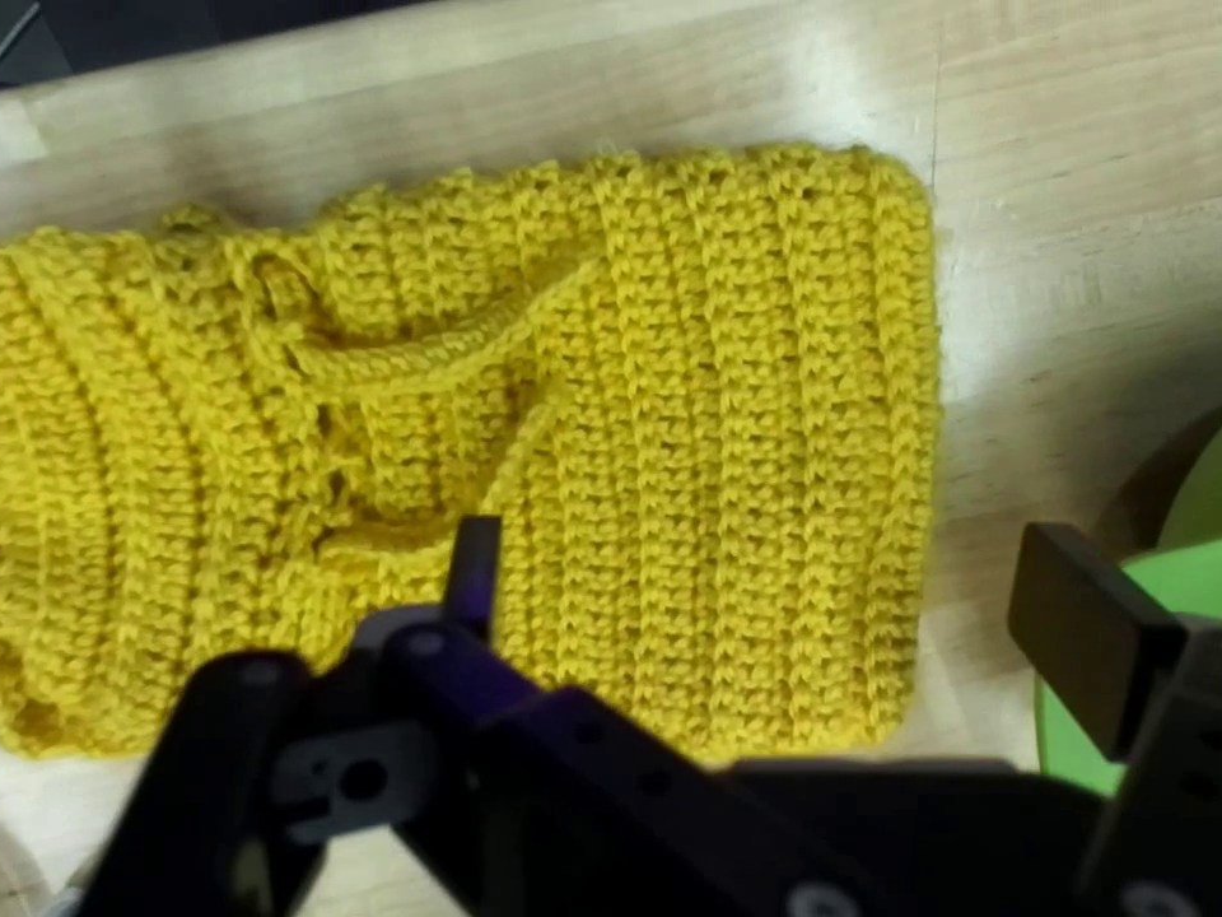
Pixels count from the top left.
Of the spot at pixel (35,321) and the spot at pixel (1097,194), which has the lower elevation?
the spot at pixel (1097,194)
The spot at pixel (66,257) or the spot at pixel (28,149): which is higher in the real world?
the spot at pixel (66,257)
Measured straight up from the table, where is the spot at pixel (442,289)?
0.9 inches
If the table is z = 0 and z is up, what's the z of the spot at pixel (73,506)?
0.7 inches
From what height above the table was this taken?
10.8 inches
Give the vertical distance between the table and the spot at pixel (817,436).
0.9 inches
